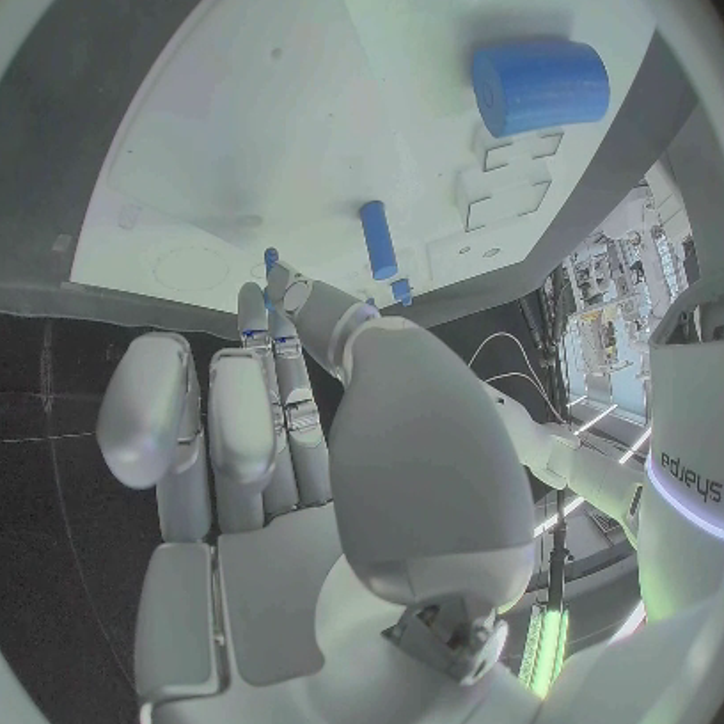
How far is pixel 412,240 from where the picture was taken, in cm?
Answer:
The depth is 22 cm.
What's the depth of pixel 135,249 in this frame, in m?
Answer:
Maybe 0.11 m.
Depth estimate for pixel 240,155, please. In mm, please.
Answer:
About 86 mm from the camera.
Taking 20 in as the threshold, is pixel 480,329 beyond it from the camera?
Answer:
Yes
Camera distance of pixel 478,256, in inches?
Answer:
That's 11 in.
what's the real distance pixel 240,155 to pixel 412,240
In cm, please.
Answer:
Approximately 17 cm.
